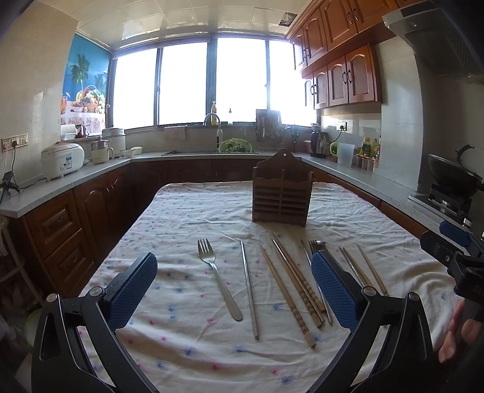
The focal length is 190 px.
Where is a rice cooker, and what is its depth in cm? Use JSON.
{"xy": [115, 135], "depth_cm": 148.7}
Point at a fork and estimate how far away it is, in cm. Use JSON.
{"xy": [205, 251], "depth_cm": 35.0}
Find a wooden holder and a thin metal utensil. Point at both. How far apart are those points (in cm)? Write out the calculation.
Wooden holder: at (283, 180), depth ≈ 43.0 cm
Thin metal utensil: at (249, 288), depth ≈ 26.0 cm
Gap in the image plane ≈ 20.2 cm
Depth gap = 43.0 - 26.0 = 17.0 cm
Straight-line distance = √(gap in the image plane² + depth gap²) = √(20.2² + 17.0²) = 26.4 cm
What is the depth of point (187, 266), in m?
0.309
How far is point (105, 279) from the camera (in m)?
0.247
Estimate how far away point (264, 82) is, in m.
1.884
